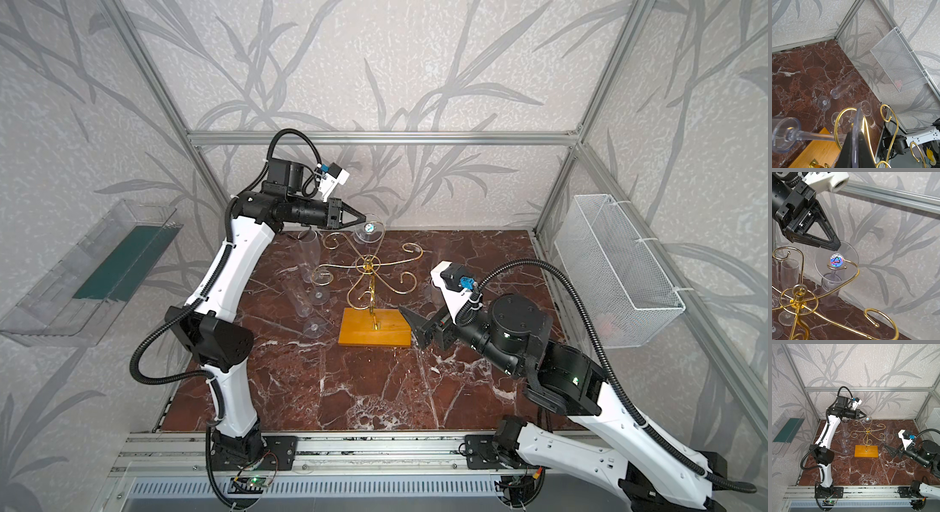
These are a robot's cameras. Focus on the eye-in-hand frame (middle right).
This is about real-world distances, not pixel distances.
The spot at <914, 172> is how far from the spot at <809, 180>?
That's roughly 37.0 cm.
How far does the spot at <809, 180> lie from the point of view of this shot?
Roughly 34.0 cm.
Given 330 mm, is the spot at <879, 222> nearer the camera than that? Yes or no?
no
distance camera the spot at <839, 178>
It's 35.1 cm away.
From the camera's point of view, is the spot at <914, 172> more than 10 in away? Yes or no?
yes
